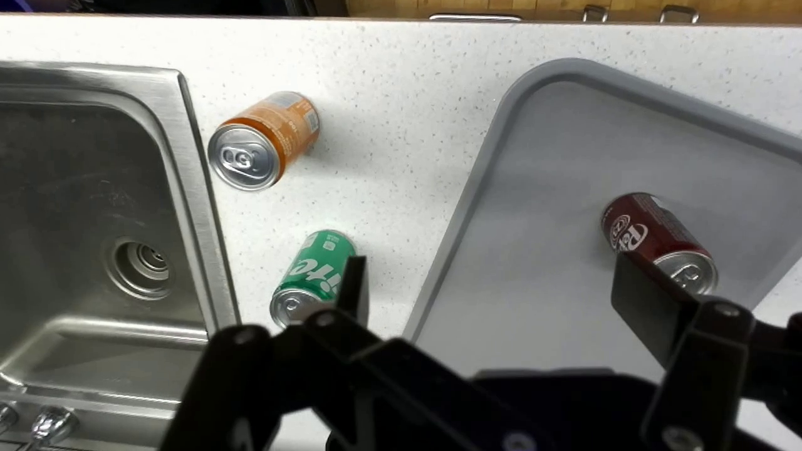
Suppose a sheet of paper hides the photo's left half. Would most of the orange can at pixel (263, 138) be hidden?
Yes
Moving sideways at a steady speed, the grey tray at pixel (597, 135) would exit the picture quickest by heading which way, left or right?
Right
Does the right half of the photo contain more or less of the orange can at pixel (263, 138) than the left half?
Less
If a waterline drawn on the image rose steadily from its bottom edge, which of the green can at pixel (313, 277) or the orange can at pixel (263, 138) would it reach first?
The green can
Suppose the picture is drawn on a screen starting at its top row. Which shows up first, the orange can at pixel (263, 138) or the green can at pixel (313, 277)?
The orange can
